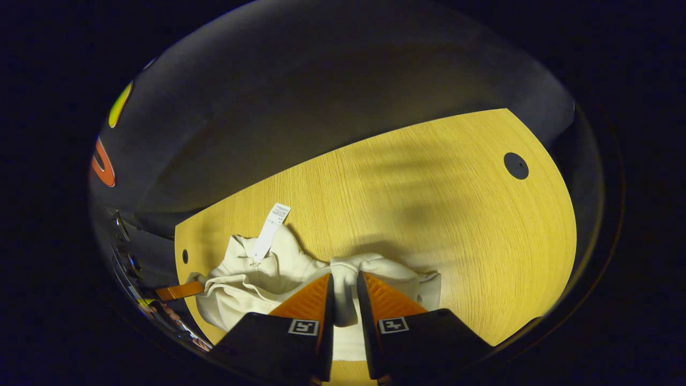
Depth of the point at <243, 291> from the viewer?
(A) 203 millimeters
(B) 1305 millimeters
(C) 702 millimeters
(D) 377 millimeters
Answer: A
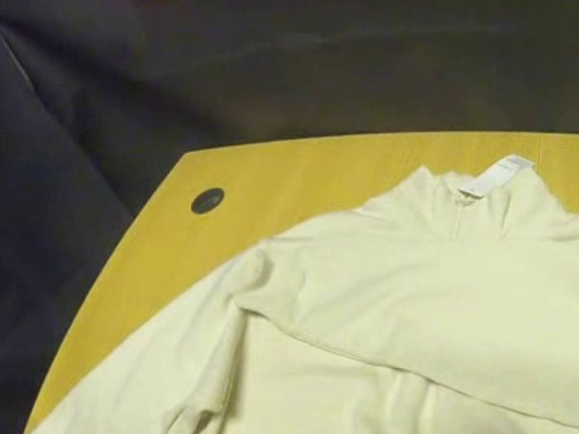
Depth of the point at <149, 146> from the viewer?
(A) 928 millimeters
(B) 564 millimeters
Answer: A
